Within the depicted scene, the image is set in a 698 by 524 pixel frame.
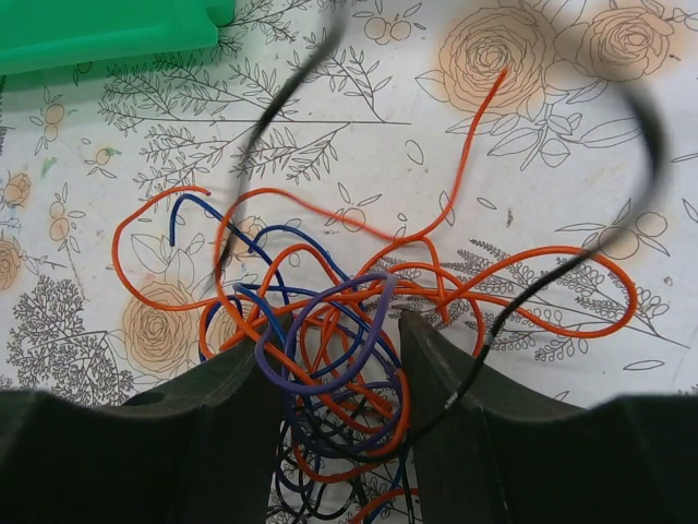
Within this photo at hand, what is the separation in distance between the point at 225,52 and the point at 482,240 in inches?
5.47

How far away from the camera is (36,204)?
21.5cm

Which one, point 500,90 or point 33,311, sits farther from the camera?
point 33,311

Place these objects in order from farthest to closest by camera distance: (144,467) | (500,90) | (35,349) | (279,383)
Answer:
(35,349)
(500,90)
(279,383)
(144,467)

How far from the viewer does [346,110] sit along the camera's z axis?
169 mm

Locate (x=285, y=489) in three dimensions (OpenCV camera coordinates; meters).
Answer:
(-0.024, 0.084, 0.160)

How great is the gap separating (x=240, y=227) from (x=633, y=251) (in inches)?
5.60

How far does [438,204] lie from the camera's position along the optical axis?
0.506ft

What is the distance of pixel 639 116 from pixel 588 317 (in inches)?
2.65

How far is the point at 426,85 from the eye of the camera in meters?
0.16

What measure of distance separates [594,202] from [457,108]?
5.7 centimetres

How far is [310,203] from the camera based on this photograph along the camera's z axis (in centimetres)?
16.9

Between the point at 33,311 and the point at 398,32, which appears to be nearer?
the point at 398,32

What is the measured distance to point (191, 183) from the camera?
0.615 ft

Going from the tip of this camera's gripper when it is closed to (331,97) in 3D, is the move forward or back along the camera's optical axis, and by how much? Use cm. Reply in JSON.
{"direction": "forward", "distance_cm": 2.2}

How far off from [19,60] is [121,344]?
13.0 centimetres

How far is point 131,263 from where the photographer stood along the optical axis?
19.3cm

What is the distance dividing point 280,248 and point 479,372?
0.10 meters

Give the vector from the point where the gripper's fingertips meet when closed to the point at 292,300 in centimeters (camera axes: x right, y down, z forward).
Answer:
(-2.1, -0.6, 1.8)

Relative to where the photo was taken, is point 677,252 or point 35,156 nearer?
point 677,252

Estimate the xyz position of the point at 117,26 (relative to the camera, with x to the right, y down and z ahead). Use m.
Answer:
(-0.090, -0.092, 0.163)

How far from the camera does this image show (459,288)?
0.466 feet

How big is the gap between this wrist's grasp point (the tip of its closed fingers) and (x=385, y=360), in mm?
19

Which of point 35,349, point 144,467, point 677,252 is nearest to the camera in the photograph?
point 144,467

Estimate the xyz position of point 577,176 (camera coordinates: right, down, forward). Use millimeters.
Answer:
(76, -30, 141)

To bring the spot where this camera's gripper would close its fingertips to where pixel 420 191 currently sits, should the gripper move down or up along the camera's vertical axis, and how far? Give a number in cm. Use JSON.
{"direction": "up", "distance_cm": 4.7}

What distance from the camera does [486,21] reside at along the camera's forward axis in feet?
0.51
